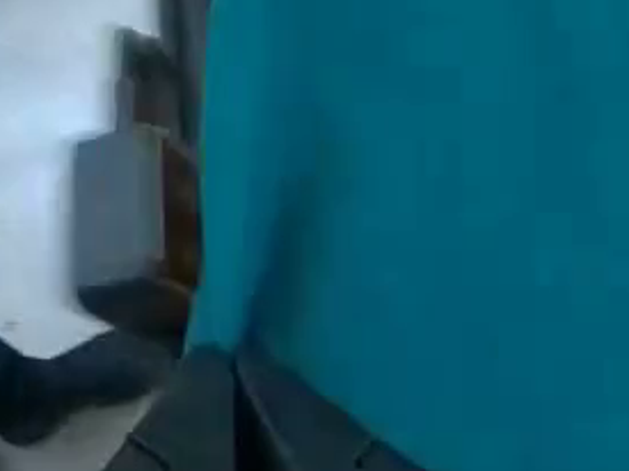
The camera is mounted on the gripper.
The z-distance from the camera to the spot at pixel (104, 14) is 1.47 metres.
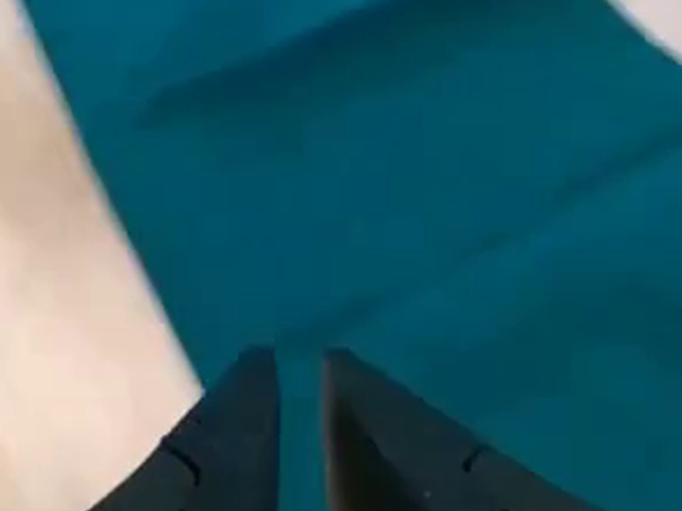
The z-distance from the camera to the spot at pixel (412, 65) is 0.31 metres.
